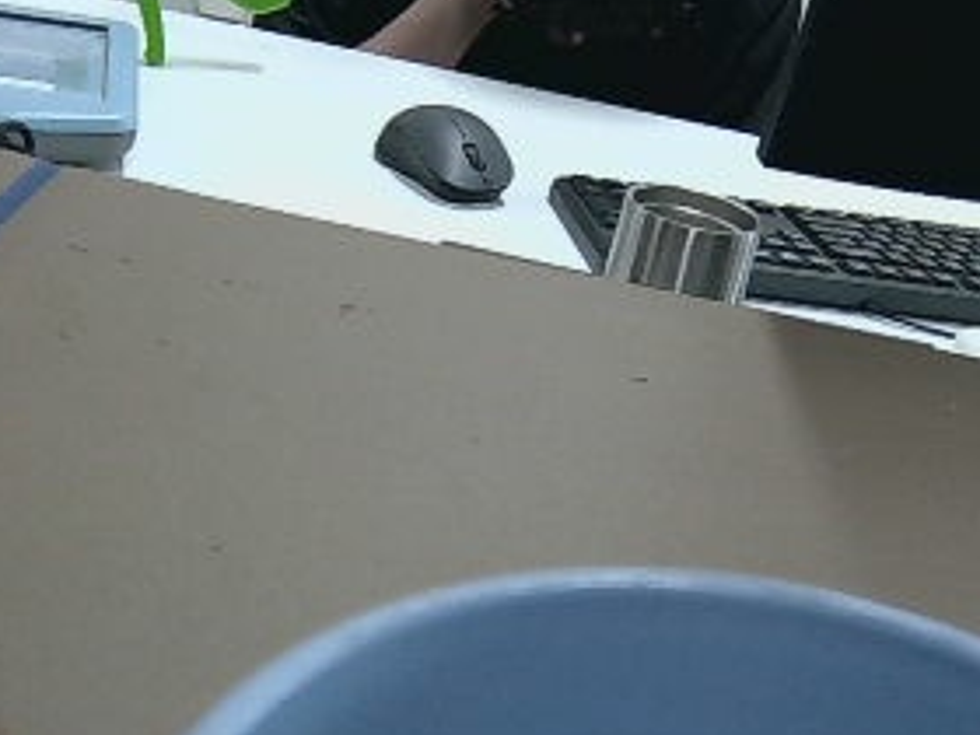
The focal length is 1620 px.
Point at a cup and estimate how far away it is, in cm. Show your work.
Location: (677, 239)
Edge pixels: (615, 227), (752, 255)
Apparent size = sqrt((752 - 615)**2 + (255 - 227)**2) = 140 px
True size ~ 5.6 cm
Distance = focal length * true size / apparent size = 1620 * 5.6 / 140 = 64.8 cm
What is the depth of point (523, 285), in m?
0.60
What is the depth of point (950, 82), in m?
0.66
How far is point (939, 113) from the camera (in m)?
0.67
